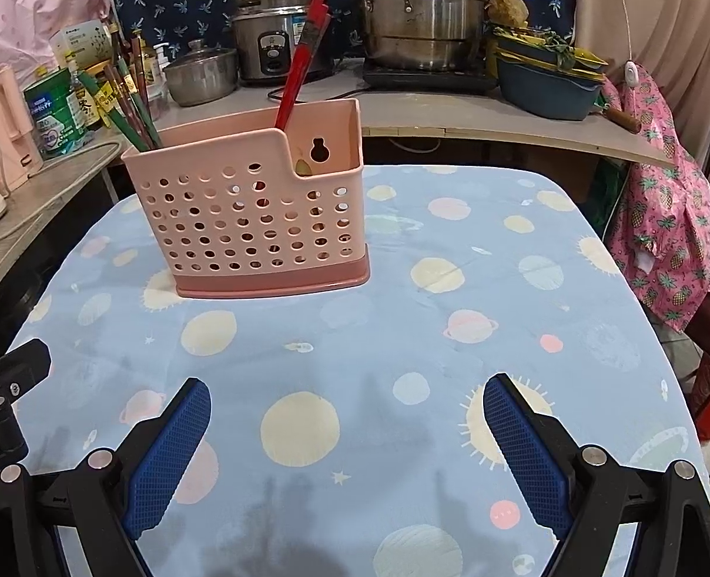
> In this image, is the spot at <250, 158> over 33 centimetres away from the camera?
(a) Yes (b) No
b
> How much farther off is the spot at <434, 61> than the spot at <327, 470>?
(a) 42 centimetres (b) 76 centimetres
a
> Where along the depth axis is the spot at <570, 351>, counting from the camera?
(a) 80 centimetres (b) 54 centimetres (c) 25 centimetres (d) 36 centimetres
c
> Compute the norm of the vector from the spot at <434, 61> to the spot at <60, 379>.
(a) 36 centimetres (b) 16 centimetres (c) 79 centimetres
c
> What is the depth value of the spot at <69, 356>?
(a) 27 centimetres (b) 16 centimetres
a
> Camera distance of the spot at <60, 379>?
(a) 11 centimetres (b) 25 centimetres (c) 5 centimetres
b
